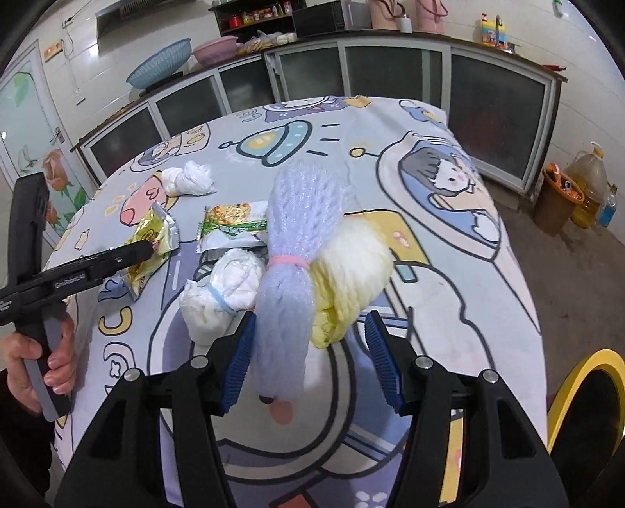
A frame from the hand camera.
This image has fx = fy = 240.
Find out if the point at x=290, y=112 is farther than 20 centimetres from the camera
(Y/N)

Y

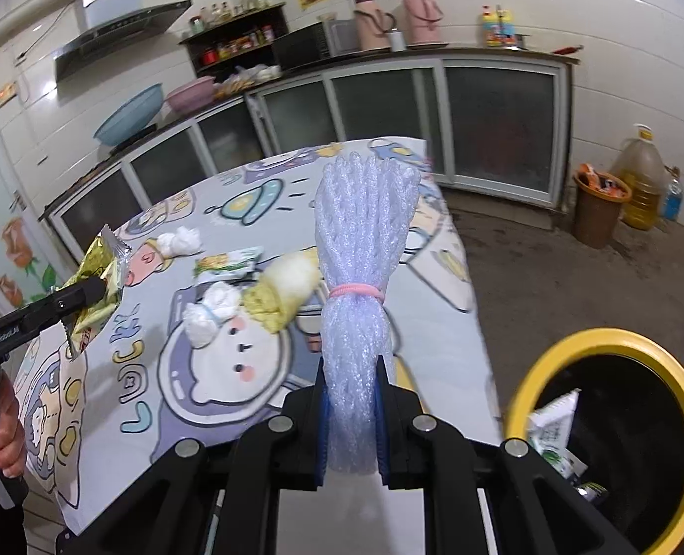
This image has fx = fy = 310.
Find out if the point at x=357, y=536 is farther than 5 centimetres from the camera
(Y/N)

Y

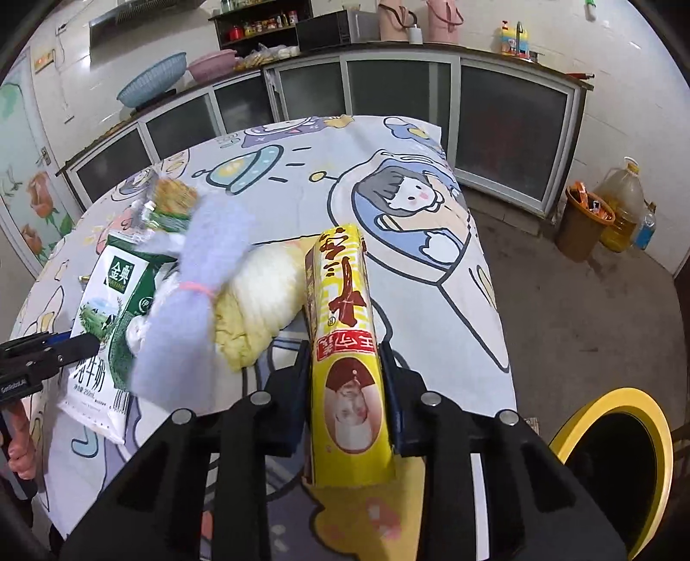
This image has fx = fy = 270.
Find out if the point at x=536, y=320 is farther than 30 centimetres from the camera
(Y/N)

Y

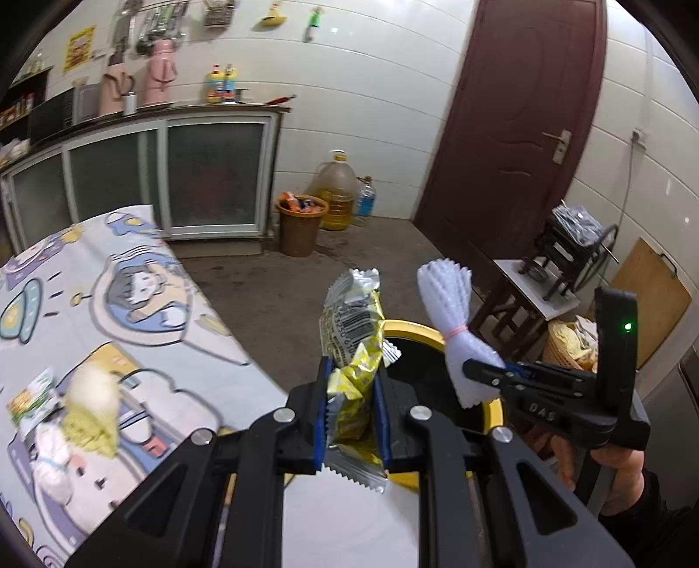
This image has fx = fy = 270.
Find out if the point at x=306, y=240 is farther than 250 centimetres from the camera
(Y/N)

N

